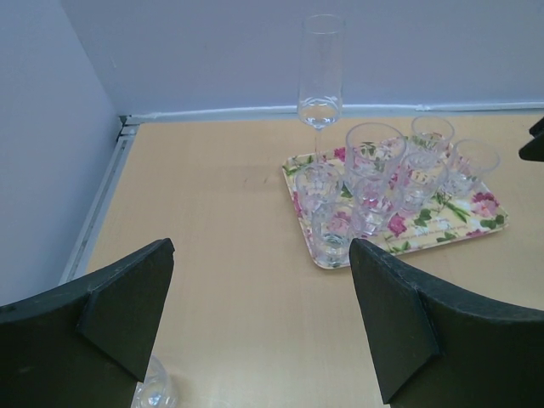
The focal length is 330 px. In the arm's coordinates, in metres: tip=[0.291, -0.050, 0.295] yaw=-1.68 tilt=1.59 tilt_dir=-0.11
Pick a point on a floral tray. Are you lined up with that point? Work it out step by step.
Floral tray: pixel (446, 221)
Spot straight below the gripper: (277, 388)
Error right in the picture ≈ 0.250 m
Error up in the picture ≈ 0.217 m
Picture right, in the arm's axes = (cos(yaw), sin(yaw)) = (cos(-1.68), sin(-1.68)) = (-0.109, -0.994)
Picture up, in the arm's axes = (-sin(yaw), cos(yaw)) = (0.994, -0.109)
Move = error right · picture right + error up · picture up = 0.250 · (-0.109, -0.994) + 0.217 · (0.994, -0.109) = (0.188, -0.272) m
Goal = tip + move = (0.291, -0.050) + (0.188, -0.272) = (0.479, -0.322) m
Distance to move = √(0.188² + (-0.272)²) = 0.331 m
Lined up (within 0.02 m)? 0.331 ≥ 0.02, so no
